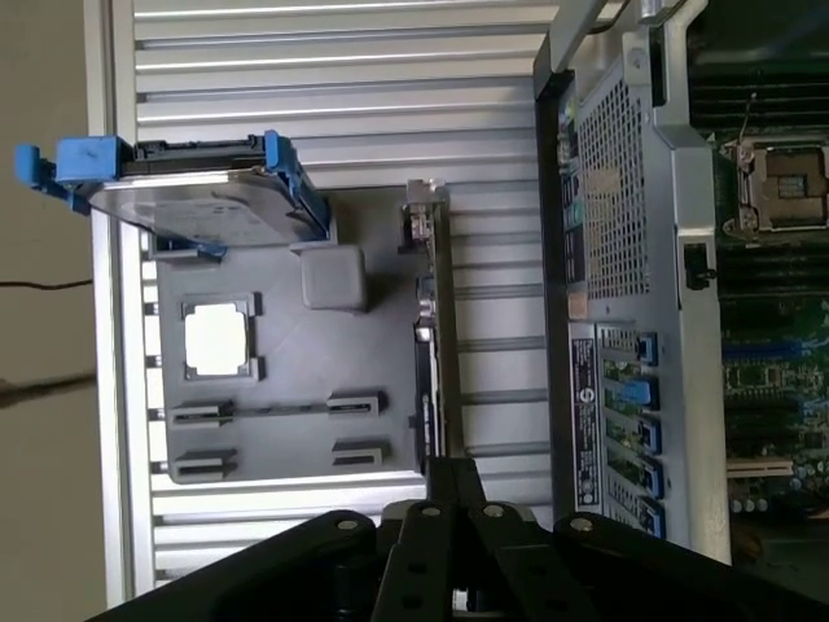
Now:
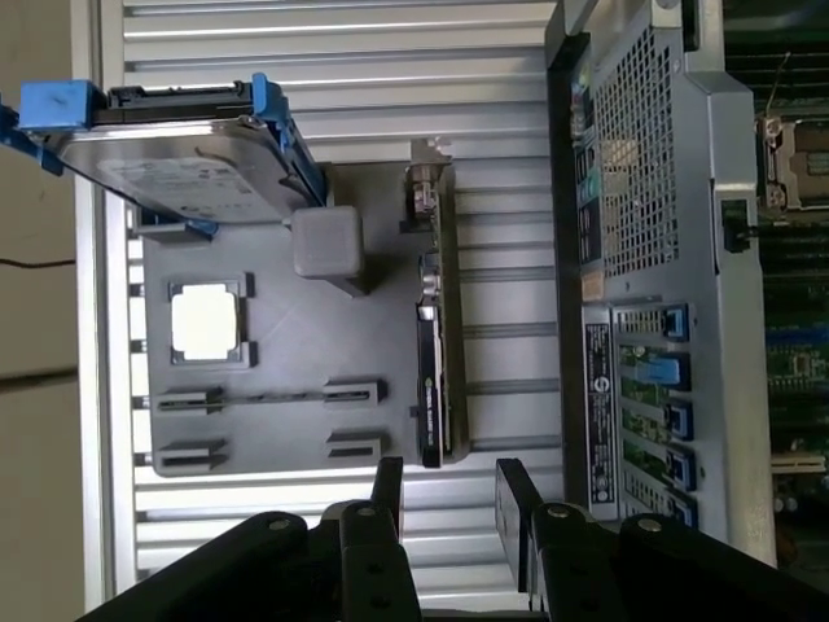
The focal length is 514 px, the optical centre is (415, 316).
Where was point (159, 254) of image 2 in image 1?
[173, 276]
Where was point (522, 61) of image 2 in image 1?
[512, 90]
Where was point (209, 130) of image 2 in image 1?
[225, 178]
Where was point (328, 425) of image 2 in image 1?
[332, 435]
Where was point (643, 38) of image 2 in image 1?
[619, 86]
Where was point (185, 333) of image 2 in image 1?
[198, 351]
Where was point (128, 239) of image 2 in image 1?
[142, 261]
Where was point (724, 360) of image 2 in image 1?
[686, 386]
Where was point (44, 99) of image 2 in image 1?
[78, 153]
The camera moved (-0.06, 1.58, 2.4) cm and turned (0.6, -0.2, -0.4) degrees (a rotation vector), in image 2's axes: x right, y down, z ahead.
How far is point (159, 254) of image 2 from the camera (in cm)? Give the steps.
Match in image 1: (173, 276)
Lens distortion: small
Corrected for the turn = (173, 276) rotated by (-0.6, 0.2, 0.4) degrees = (176, 280)
Shift in y = 280 - 254 = 26 px
Pixels from centre = 280 - 316 = -36 px
Depth = (focal length · move down - pixels from centre · move ahead) / shift = (514 · 1.58 - (-36) · 2.4) / 26 = (812.12 - (-86.4)) / 26 = 898.52 / 26 = 34.6 cm
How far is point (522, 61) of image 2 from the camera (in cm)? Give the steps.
Match in image 1: (512, 90)
Lens distortion: small
Corrected for the turn = (512, 90) rotated by (-0.6, 0.2, 0.4) degrees = (515, 97)
Shift in y = 97 - 61 = 36 px
Pixels from centre = 97 - 316 = -219 px
Depth = (focal length · move down - pixels from centre · move ahead) / shift = (514 · 1.58 - (-219) · 2.4) / 36 = (812.12 - (-525.6)) / 36 = 1337.72 / 36 = 37.2 cm
